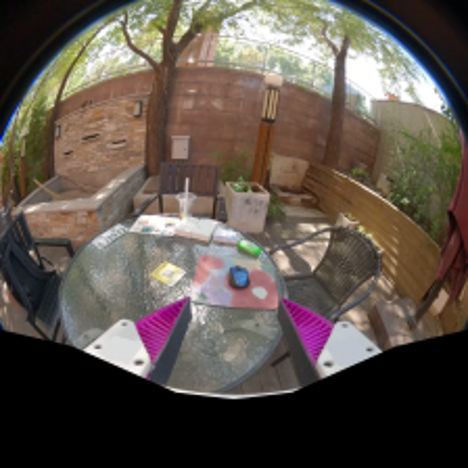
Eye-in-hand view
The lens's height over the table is 42cm.
